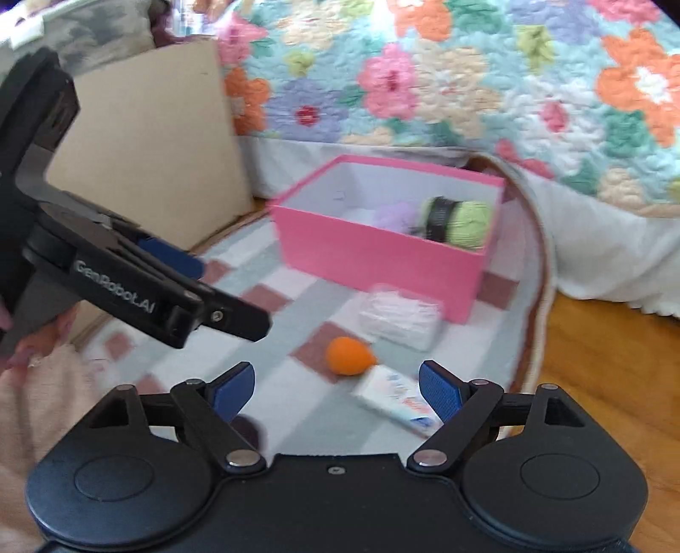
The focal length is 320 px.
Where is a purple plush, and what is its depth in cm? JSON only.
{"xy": [398, 218], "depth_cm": 48.1}
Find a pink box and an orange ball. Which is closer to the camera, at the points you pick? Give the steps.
Pink box: at (324, 237), depth ≈ 39.1 cm
Orange ball: at (348, 356), depth ≈ 31.5 cm
Compare the depths: 31.5 < 39.1
Closer to the camera: orange ball
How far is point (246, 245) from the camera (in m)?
0.544
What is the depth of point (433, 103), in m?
0.410
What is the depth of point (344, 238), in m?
0.376
